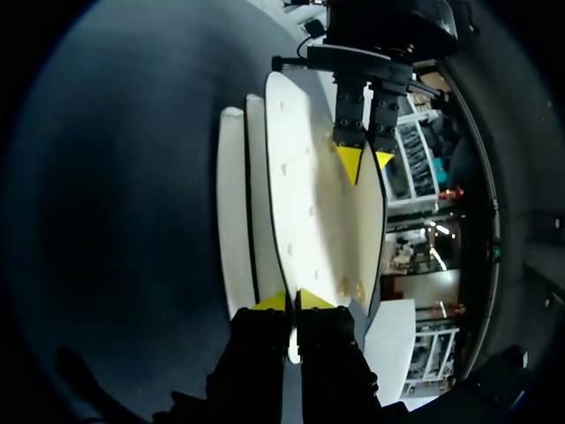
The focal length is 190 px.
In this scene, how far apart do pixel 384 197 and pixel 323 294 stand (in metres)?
0.082

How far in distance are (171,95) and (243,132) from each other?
2.94 inches

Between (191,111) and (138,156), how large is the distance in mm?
61

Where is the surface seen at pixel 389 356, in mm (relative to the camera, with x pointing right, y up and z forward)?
(269, -375, 362)

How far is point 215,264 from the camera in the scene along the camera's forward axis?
126 mm

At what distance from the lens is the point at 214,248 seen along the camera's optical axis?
127mm

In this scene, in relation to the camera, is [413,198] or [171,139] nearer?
[171,139]

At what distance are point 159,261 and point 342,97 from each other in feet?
0.557

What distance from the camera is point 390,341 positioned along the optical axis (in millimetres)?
375

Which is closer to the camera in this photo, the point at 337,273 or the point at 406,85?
the point at 406,85

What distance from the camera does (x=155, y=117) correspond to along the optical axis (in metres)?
0.092

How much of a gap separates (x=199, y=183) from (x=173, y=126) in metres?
0.050

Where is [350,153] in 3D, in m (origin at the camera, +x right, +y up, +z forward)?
(0.047, 0.053, 0.138)

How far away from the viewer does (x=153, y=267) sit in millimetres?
87

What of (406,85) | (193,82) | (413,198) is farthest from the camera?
(413,198)

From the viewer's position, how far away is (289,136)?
0.116 metres

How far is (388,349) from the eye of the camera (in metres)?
0.370

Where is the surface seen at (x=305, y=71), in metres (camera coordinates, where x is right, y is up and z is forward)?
(0.032, 0.358, 0.346)

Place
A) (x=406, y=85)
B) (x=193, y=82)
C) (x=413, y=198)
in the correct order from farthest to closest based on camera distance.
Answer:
(x=413, y=198) > (x=193, y=82) > (x=406, y=85)

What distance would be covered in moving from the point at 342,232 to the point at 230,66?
225 mm

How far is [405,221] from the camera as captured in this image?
2.422 metres

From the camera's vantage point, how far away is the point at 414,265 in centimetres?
360.6

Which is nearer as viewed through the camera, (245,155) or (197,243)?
(197,243)
